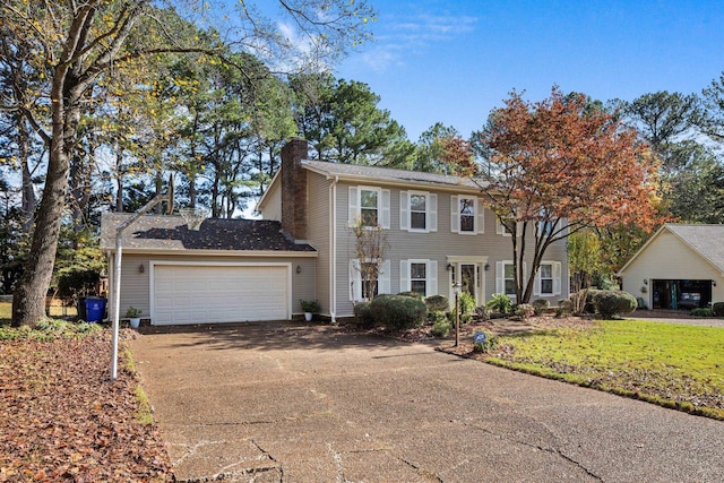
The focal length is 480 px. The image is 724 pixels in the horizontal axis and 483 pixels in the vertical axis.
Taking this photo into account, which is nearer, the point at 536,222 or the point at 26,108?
the point at 26,108

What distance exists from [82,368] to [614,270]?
2789cm

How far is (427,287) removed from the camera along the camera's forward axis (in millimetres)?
17516

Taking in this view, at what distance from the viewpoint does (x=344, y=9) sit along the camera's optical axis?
1018 centimetres

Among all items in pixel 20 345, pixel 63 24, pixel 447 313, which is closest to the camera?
pixel 20 345

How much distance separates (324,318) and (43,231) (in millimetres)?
8457

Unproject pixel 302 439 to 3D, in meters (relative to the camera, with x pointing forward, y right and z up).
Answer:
(5.00, -0.62, -2.08)

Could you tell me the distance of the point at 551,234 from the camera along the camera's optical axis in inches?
661

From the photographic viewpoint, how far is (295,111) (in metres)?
14.1

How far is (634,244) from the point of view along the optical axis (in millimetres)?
27625

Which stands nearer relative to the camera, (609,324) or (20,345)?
(20,345)

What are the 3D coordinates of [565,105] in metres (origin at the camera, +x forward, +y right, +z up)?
(15.02, 6.40, 4.28)

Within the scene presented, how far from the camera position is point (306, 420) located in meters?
5.67

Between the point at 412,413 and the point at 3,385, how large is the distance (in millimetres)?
5543

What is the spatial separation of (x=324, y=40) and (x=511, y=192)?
8629 mm

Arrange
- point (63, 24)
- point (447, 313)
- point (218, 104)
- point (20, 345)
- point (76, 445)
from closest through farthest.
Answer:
point (76, 445)
point (20, 345)
point (63, 24)
point (447, 313)
point (218, 104)

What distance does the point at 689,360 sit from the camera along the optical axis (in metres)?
9.18

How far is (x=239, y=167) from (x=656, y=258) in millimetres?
24702

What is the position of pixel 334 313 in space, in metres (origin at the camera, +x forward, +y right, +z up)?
(15.72, -0.91, -2.39)

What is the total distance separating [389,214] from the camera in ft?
55.4

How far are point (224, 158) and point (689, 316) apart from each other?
25888 millimetres

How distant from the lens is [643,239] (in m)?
27.4

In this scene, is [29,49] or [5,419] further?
[29,49]
